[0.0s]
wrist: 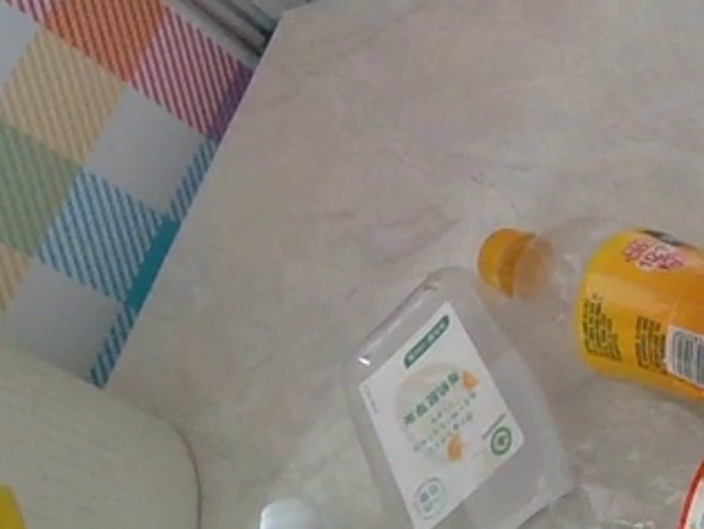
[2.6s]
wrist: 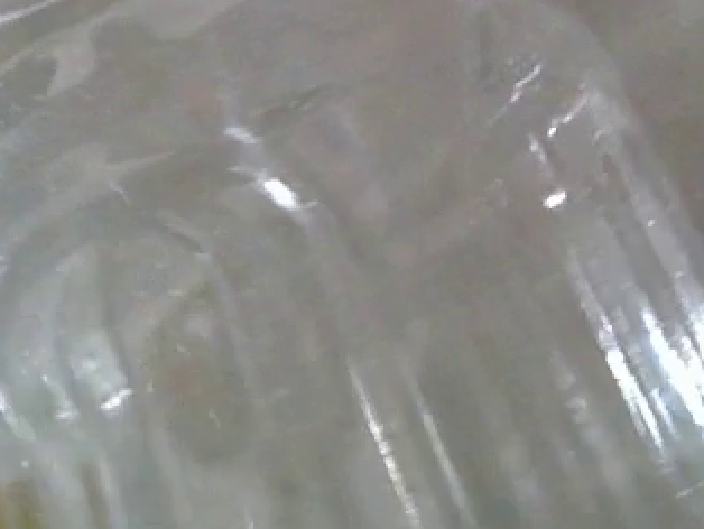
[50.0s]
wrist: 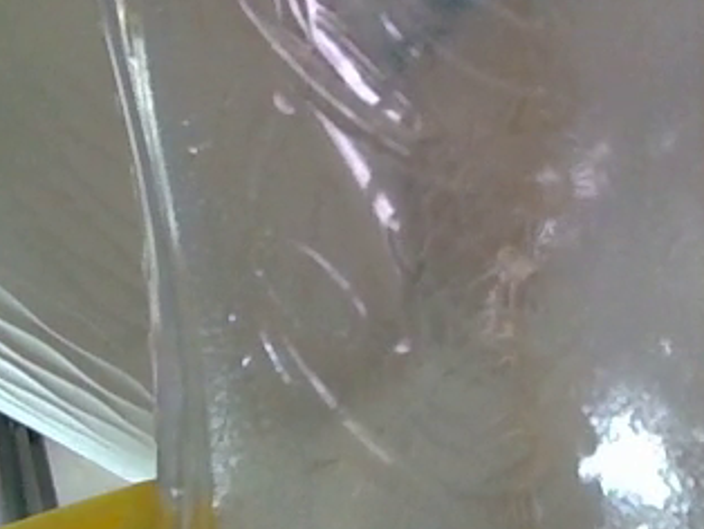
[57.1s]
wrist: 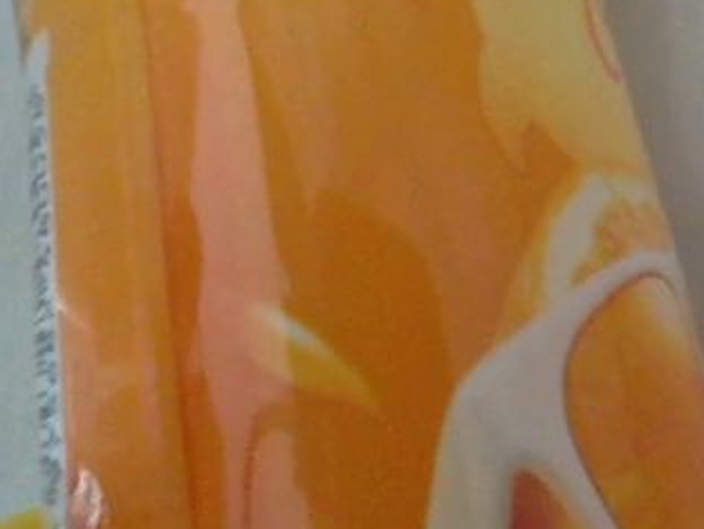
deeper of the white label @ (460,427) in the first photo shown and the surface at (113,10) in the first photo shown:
The surface at (113,10) in the first photo shown
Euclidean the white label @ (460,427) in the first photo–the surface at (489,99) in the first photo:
24.3 cm
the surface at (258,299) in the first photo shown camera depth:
61.7 cm
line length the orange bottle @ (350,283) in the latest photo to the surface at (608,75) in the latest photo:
2.8 cm
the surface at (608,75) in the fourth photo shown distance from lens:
6.6 cm
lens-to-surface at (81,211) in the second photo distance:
12.8 cm
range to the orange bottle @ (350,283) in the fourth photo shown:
5.6 cm
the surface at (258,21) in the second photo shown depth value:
11.3 cm
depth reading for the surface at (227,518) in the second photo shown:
11.9 cm
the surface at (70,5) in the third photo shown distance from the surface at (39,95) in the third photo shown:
3.2 cm
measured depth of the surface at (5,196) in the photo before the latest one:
32.3 cm
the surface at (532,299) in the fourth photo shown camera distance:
5.8 cm
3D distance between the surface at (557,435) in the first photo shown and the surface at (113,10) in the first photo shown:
61.6 cm
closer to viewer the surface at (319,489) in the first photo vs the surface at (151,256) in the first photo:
The surface at (319,489) in the first photo
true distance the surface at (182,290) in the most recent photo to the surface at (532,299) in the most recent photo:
2.2 cm
